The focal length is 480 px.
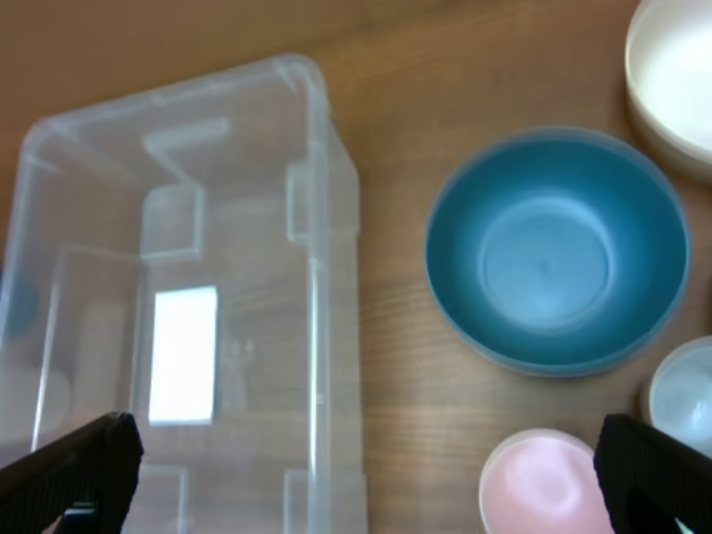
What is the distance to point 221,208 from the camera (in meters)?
0.494

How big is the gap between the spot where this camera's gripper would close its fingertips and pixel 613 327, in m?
0.299

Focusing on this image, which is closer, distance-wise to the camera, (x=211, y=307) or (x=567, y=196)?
(x=567, y=196)

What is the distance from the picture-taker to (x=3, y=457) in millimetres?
359

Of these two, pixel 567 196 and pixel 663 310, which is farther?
pixel 567 196

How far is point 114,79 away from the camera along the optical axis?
1.832ft

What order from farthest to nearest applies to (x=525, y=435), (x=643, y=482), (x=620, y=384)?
(x=620, y=384) > (x=525, y=435) > (x=643, y=482)

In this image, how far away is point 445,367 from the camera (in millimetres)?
387

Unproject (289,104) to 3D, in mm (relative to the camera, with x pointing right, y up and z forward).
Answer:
(-51, 125, 371)

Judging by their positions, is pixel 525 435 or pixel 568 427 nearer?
pixel 525 435

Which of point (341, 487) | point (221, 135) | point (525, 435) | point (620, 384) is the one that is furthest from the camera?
point (221, 135)

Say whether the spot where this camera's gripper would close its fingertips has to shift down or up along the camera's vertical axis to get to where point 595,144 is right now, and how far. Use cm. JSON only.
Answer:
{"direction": "up", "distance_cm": 11.9}

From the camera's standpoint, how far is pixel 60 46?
0.506 metres

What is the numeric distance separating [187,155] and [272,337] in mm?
182

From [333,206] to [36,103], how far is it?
50.4cm

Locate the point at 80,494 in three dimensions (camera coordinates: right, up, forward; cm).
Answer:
(-4.5, -3.7, 7.8)

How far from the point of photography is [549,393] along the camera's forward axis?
1.170 feet

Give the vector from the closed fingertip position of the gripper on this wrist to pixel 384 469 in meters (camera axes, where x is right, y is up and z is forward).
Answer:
(0.022, -0.127, 0.288)

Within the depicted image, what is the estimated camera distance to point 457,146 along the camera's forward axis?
43.0 centimetres

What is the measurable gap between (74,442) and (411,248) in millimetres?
358

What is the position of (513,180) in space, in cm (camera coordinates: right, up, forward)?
(12.4, 6.8, 37.5)

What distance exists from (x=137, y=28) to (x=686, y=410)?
584mm

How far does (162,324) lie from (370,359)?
22.0 centimetres

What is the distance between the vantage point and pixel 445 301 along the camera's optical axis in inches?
13.53

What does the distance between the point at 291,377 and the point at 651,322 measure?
0.283m

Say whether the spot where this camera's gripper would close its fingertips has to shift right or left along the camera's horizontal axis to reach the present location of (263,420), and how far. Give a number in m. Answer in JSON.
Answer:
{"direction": "left", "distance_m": 0.083}

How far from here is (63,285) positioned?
418 mm
